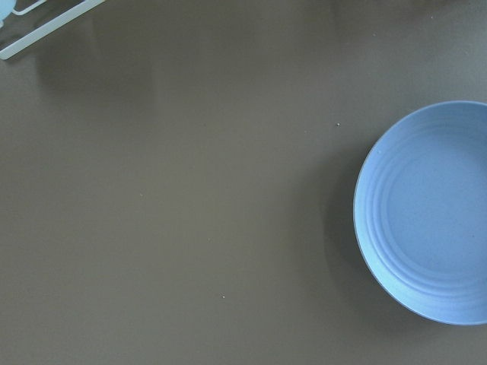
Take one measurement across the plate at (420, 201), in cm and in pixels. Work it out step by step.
Actual span ≈ 20.8 cm
Edges: (420, 109), (420, 314)
Span in the image = 314 - 109 = 205 px
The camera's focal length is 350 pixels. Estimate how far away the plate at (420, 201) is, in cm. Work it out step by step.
Depth = focal length * actual span / span in the image = 350 * 20.8 / 205 = 35.5 cm
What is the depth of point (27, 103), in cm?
37.8
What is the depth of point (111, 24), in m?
0.385
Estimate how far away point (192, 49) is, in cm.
38.5
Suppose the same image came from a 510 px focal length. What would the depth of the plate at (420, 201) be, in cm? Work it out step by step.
Depth = focal length * actual span / span in the image = 510 * 20.8 / 205 = 51.7 cm
